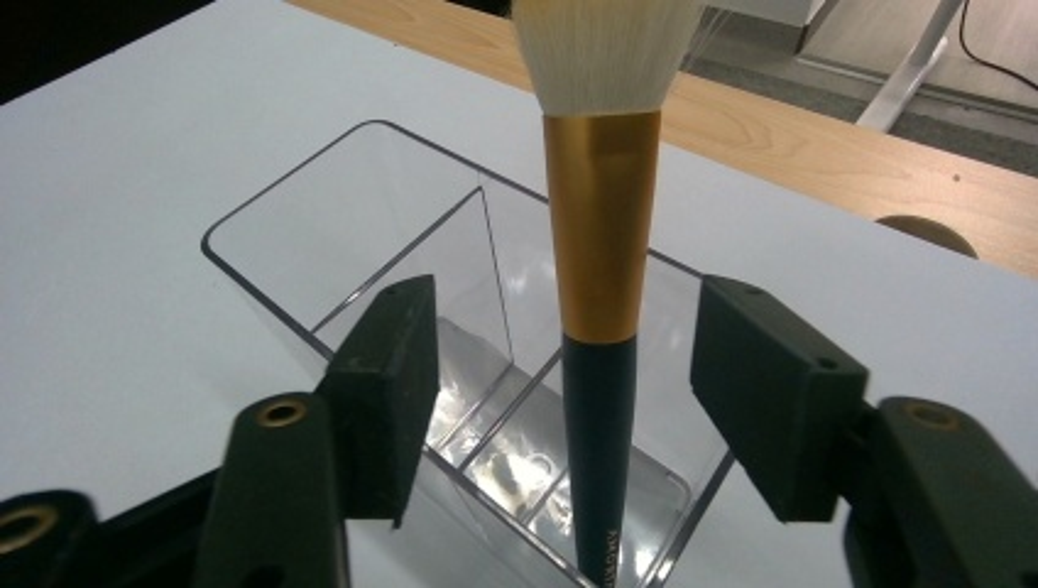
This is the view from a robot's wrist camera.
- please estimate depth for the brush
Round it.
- Close to 6 cm.
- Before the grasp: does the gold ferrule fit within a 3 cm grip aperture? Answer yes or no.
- Yes
